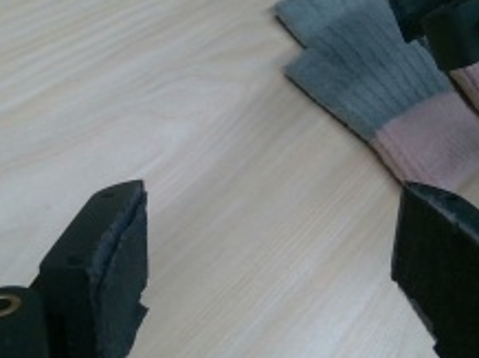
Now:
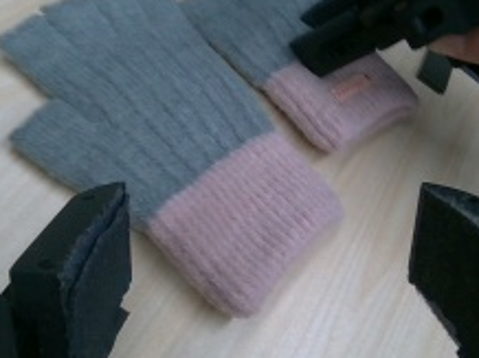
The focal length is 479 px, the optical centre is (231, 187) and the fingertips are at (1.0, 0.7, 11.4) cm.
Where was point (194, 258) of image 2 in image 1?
[407, 159]
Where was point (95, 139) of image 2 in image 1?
[338, 77]
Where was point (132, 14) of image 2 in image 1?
out of view
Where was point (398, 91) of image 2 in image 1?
out of view
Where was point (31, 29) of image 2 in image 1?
[296, 1]
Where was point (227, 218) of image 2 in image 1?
[426, 140]
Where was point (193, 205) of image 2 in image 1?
[405, 127]
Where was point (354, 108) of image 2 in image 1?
out of view
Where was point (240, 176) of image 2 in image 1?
[432, 115]
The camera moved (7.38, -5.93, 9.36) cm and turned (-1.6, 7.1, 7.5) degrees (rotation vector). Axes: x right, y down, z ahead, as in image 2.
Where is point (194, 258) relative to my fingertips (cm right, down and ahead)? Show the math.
Match in image 1: (407, 159)
Lens distortion: small
Without the rotation = (407, 159) rotated by (1.6, -7.1, -7.5) degrees = (337, 129)
Disparity in x = 337 - 194 = 143 px
Pixels from centre = 337 - 231 = 106 px
Depth = (focal length * move right - pixels from centre * move ahead) / disparity = (479 * 7.38 - 106 * 9.36) / 143 = (3535.02 - 992.16) / 143 = 2542.86 / 143 = 17.8 cm
Right of the camera = (x - centre x) * depth / focal length = (194 - 231) * 17.8 / 479 = -1.4 cm
Down from the camera = (y - centre y) * depth / focal length = (258 - 187) * 17.8 / 479 = 2.6 cm
Offset = (right, down, depth) - fingertips = (-1.4, 2.6, 17.8) - (1.0, 0.7, 11.4) = (-2.4, 1.9, 6.4) cm
Is that point where the fingertips would close? no
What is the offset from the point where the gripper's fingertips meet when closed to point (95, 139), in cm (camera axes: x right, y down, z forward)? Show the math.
Match in image 1: (338, 77)
Lens distortion: small
Without the rotation = (338, 77) rotated by (1.6, -7.1, -7.5) degrees = (262, 56)
Disparity in x = 262 - 95 = 167 px
Pixels from centre = 262 - 231 = 31 px
Depth = (focal length * move right - pixels from centre * move ahead) / disparity = (479 * 7.38 - 31 * 9.36) / 167 = (3535.02 - 290.16) / 167 = 3244.86 / 167 = 19.4 cm
Right of the camera = (x - centre x) * depth / focal length = (95 - 231) * 19.4 / 479 = -5.5 cm
Down from the camera = (y - centre y) * depth / focal length = (139 - 187) * 19.4 / 479 = -1.9 cm
Offset = (right, down, depth) - fingertips = (-5.5, -1.9, 19.4) - (1.0, 0.7, 11.4) = (-6.5, -2.6, 8.0) cm
Is that point where the fingertips would close? no
